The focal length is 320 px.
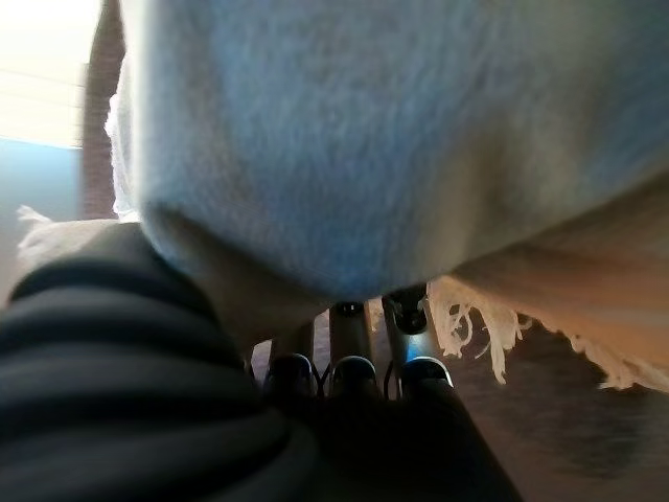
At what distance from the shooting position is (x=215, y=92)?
56 mm

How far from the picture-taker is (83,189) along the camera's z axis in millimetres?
583

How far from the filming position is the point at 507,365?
216 mm

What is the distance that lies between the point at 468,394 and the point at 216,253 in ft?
0.79

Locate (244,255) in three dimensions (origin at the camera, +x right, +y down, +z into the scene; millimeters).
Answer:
(-14, 6, 68)

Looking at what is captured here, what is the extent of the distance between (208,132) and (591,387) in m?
0.24

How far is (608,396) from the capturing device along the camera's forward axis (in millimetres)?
183

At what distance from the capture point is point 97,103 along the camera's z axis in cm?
60.3

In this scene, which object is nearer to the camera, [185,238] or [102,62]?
[185,238]

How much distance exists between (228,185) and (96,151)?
0.67 m

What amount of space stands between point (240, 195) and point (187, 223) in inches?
0.52

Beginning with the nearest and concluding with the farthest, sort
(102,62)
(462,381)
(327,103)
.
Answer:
(327,103) < (462,381) < (102,62)

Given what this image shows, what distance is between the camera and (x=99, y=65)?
1.944 feet

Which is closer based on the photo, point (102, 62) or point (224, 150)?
point (224, 150)

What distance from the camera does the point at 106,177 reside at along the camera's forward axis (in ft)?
1.93

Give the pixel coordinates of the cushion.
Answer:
(398, 135)

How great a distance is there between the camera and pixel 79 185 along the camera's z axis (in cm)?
59.9

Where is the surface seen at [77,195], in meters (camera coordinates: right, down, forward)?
(-0.419, -0.061, 0.597)
